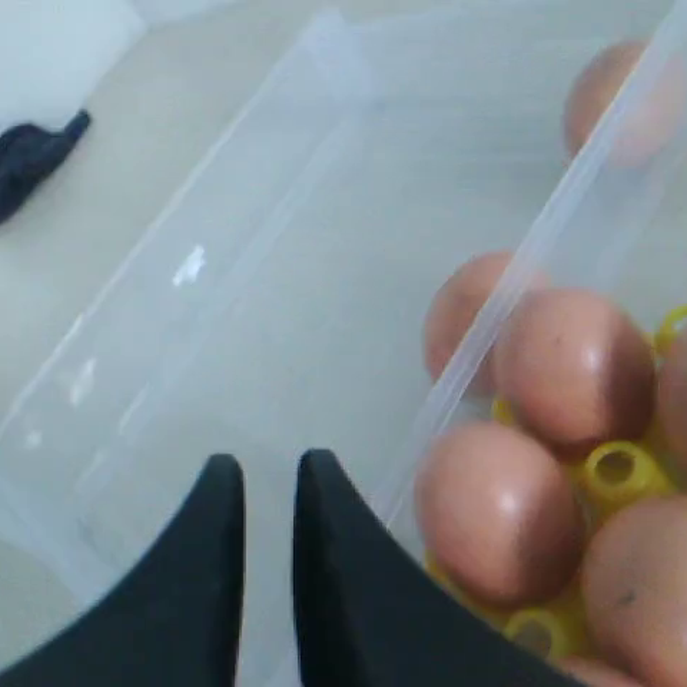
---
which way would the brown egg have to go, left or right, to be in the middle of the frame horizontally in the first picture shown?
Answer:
left
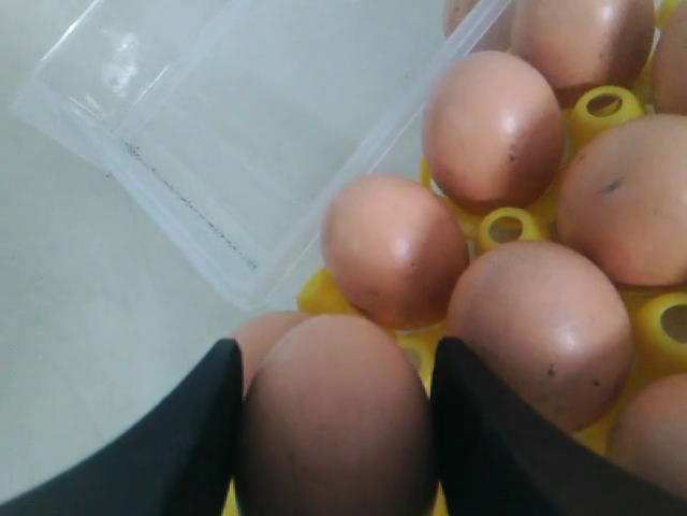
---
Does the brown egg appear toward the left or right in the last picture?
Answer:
right
